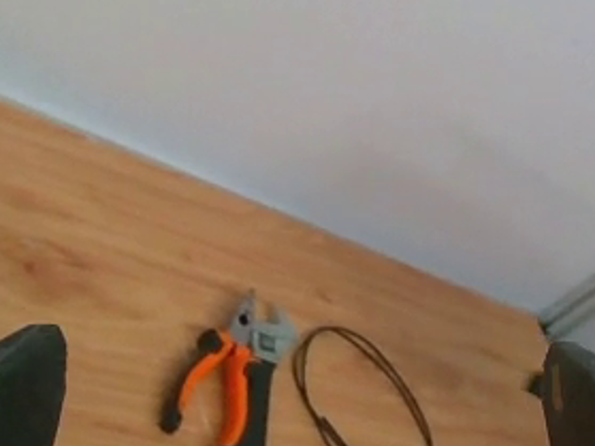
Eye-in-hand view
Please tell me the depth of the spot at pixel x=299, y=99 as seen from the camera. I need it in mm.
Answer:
722 mm
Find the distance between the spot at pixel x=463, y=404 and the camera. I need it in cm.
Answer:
78.4 cm
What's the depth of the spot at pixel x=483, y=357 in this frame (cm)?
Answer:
87.6 cm
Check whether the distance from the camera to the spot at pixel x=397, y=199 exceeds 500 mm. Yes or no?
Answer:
yes
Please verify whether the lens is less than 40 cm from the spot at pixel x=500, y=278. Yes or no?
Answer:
no
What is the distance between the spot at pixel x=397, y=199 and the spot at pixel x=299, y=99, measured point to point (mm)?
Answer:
183 mm
